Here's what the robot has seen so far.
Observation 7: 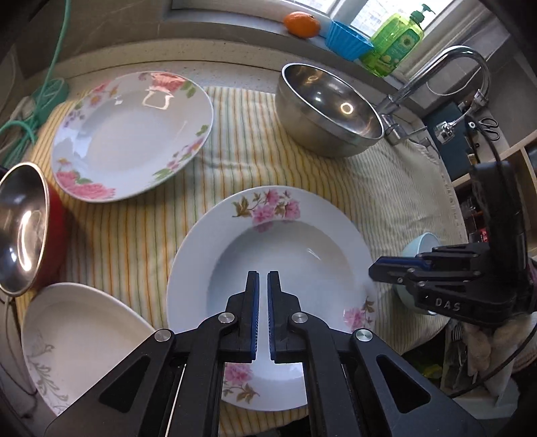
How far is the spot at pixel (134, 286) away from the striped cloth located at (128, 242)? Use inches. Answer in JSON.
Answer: {"estimate_in": 1.5}
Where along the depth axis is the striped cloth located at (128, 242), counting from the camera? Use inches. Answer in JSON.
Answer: {"estimate_in": 5.9}
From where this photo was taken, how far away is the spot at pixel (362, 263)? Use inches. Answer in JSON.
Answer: {"estimate_in": 7.9}
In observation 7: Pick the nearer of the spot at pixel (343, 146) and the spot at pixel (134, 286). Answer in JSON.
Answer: {"estimate": "spot at pixel (134, 286)"}
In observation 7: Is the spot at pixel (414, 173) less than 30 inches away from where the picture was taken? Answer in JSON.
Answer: {"estimate": true}
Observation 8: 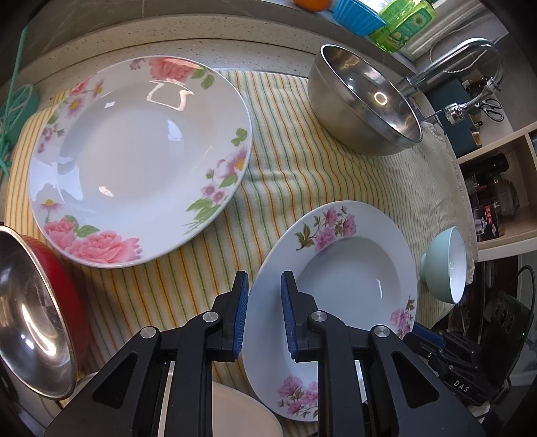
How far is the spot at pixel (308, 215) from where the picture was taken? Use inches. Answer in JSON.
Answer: {"estimate_in": 5.7}
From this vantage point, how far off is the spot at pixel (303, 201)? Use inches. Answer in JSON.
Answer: {"estimate_in": 6.8}
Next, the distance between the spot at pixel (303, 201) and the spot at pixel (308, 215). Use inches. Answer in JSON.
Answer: {"estimate_in": 1.2}
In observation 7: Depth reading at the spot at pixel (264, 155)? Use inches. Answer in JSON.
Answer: {"estimate_in": 8.7}
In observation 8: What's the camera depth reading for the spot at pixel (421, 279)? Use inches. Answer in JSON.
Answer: {"estimate_in": 9.1}
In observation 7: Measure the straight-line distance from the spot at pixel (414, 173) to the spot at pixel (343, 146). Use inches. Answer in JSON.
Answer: {"estimate_in": 11.3}
